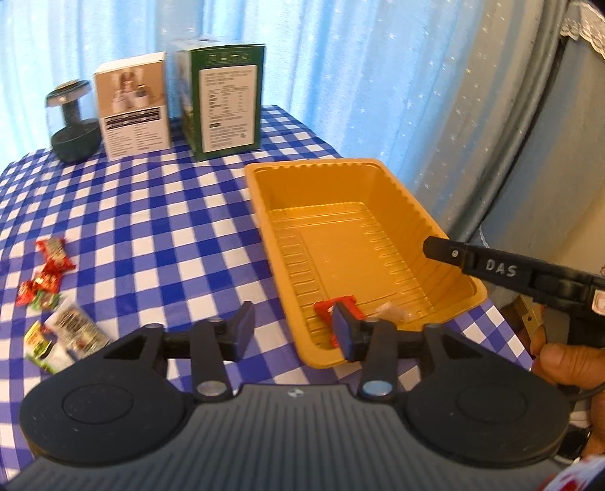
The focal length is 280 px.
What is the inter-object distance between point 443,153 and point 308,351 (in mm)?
1114

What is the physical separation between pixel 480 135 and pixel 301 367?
110.7 centimetres

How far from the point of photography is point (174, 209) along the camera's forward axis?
1.238ft

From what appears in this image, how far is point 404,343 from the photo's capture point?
3.45 inches

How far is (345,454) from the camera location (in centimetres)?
4.0

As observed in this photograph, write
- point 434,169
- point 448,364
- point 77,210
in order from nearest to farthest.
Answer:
point 448,364 → point 77,210 → point 434,169

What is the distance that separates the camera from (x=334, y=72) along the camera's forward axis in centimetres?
71.7

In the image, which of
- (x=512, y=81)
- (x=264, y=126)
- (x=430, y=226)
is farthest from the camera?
(x=512, y=81)

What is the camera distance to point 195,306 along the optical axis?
281 millimetres

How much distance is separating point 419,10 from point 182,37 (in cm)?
65.9

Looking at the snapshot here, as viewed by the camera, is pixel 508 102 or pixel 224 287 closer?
pixel 224 287

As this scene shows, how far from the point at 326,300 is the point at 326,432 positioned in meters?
0.26

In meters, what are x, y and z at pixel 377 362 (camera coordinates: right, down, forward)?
(0.023, 0.035, 0.071)

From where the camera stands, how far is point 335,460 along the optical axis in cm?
3.9

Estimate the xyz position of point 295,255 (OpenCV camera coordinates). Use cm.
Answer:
(0.1, 2.1, 34.9)

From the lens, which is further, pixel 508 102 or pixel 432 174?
pixel 432 174

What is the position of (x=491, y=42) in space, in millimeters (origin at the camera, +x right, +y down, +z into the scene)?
(720, -717, 650)

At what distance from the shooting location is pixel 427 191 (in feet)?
3.81

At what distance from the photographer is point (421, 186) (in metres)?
1.16

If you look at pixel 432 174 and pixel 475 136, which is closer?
pixel 475 136

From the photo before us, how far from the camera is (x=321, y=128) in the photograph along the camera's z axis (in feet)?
2.80

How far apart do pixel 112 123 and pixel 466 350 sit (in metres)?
0.58

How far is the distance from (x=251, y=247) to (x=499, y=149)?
1126 mm
